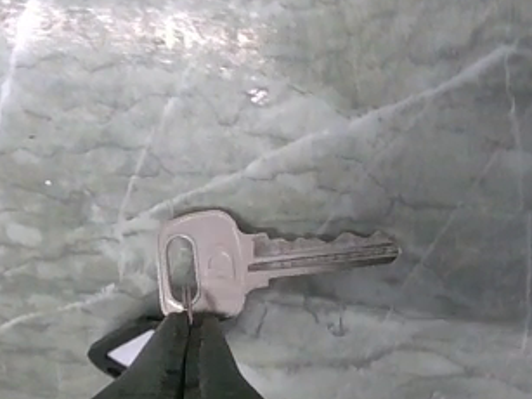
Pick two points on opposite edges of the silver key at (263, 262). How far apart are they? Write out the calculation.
Physical size ≈ 5.3 cm
Endpoints: (158, 262), (389, 262)
Size in pixels = 389 - 158 = 231 px
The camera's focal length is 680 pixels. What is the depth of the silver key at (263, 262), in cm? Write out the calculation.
Depth = focal length · physical size / size in pixels = 680 · 5.3 / 231 = 15.6 cm
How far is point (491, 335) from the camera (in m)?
0.152
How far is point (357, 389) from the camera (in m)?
0.172
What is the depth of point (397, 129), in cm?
13.1
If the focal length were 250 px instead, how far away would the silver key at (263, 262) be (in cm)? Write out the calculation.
Depth = focal length · physical size / size in pixels = 250 · 5.3 / 231 = 5.7 cm
